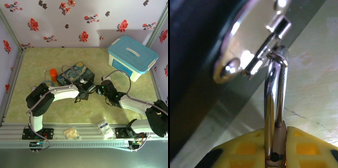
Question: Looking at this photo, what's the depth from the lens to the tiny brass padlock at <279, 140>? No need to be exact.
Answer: 8 cm

